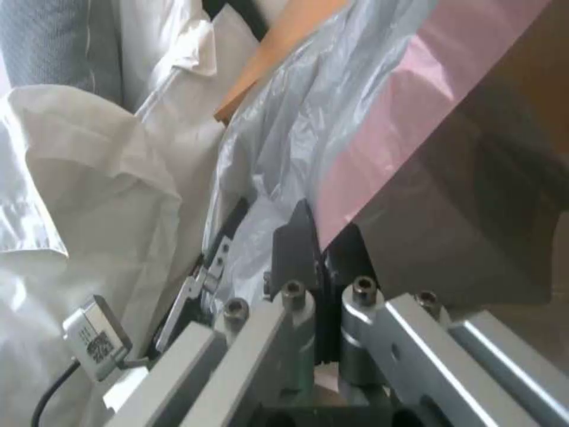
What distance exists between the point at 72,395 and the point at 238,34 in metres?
0.61

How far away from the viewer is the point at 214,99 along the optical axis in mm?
596

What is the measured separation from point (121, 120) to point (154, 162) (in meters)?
0.06

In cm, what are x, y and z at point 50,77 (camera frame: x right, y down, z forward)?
(-30.2, -13.1, 36.7)

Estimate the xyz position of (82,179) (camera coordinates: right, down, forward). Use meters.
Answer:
(-0.254, -0.032, 0.358)

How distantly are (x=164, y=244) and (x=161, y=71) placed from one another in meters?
0.19

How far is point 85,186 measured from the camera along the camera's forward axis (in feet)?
1.19

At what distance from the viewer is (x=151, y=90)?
421 millimetres

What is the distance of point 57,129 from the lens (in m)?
0.33

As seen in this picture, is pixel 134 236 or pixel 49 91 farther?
pixel 134 236

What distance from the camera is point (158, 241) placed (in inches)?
17.51

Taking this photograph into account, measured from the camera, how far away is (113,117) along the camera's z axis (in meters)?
0.39

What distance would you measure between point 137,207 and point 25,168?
0.13 m

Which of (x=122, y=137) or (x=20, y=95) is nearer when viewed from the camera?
(x=20, y=95)

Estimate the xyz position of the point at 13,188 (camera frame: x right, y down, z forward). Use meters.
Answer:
(-0.300, -0.021, 0.315)

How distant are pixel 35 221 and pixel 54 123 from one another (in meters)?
0.09

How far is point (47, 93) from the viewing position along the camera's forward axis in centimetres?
33.1

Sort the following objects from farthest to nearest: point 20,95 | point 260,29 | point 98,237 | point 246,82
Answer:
point 260,29
point 246,82
point 98,237
point 20,95

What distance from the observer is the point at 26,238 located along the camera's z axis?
0.33 m

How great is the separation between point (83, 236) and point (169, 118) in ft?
0.74

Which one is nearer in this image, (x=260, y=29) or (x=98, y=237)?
(x=98, y=237)

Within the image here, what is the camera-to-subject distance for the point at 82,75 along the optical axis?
1.220 feet

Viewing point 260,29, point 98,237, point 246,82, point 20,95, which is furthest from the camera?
point 260,29
